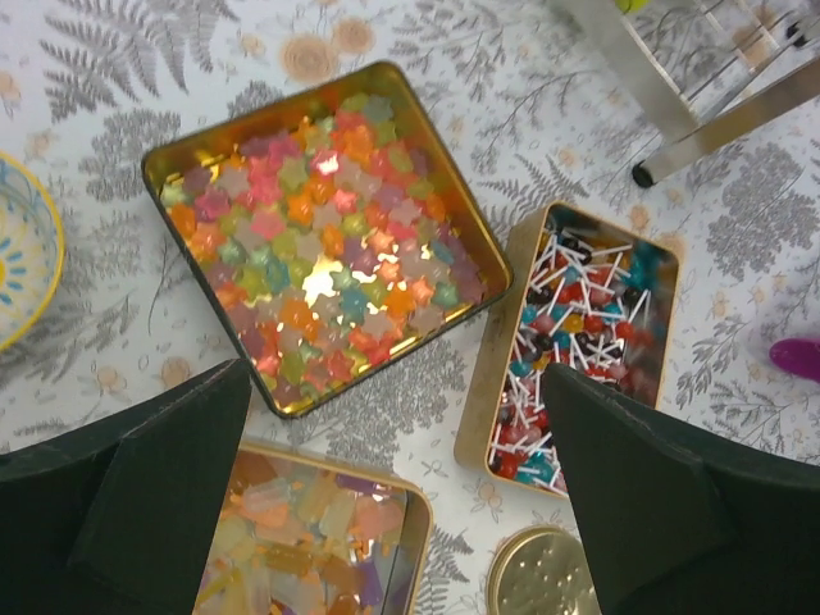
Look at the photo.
**Question:** In which direction and by how much should the end effector translate sideways to align with the gold lid at pixel (540, 570) (mm)?
**Answer:** 97 mm to the right, roughly.

**Question:** From the tips of the fingers, how far is it to the magenta scoop at pixel (796, 355) (mm)?
**Answer:** Close to 408 mm.

